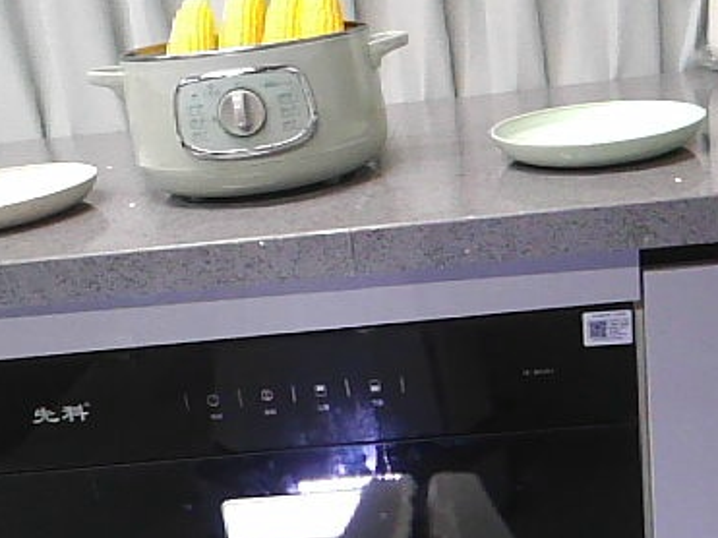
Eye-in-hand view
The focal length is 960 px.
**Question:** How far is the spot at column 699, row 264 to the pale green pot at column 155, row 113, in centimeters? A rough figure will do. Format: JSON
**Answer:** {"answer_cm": 48}

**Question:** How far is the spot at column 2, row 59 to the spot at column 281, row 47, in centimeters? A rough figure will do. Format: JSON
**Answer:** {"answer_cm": 73}

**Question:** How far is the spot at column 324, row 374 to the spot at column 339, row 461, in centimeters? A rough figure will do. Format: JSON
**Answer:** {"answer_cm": 9}

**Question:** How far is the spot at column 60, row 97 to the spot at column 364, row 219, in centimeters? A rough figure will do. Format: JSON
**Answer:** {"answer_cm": 79}

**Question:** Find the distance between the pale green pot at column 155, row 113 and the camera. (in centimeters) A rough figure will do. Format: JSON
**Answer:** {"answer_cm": 87}

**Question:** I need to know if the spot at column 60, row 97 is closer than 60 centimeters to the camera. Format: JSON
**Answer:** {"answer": false}

